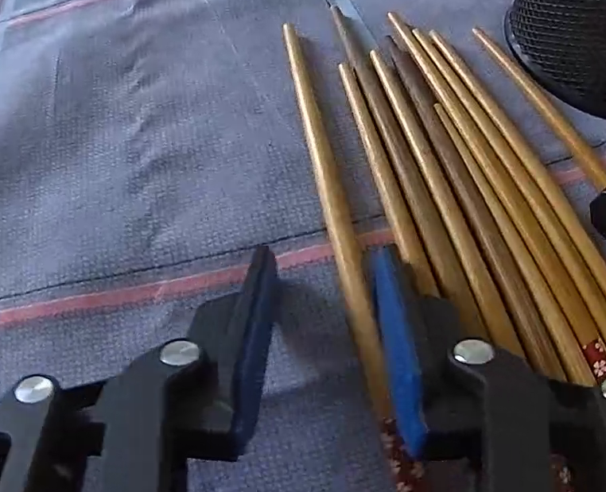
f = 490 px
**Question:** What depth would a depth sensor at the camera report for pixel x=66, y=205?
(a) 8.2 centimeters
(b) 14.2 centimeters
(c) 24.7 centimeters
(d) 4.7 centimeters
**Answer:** (b)

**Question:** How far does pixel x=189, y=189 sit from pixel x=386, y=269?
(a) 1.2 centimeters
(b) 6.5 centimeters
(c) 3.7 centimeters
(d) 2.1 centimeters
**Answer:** (b)

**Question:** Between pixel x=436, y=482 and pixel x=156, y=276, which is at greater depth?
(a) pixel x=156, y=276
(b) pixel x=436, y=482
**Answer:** (a)

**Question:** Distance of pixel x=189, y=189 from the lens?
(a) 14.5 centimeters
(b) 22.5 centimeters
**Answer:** (a)

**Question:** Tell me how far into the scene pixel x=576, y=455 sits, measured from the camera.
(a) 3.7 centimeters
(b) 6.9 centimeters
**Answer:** (b)

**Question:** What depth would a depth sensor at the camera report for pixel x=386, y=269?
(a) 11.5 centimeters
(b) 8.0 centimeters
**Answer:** (a)

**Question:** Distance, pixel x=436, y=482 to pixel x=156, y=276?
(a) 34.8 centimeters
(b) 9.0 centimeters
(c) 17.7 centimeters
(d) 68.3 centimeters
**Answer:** (b)

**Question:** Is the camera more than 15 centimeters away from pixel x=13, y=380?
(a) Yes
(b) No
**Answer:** (b)

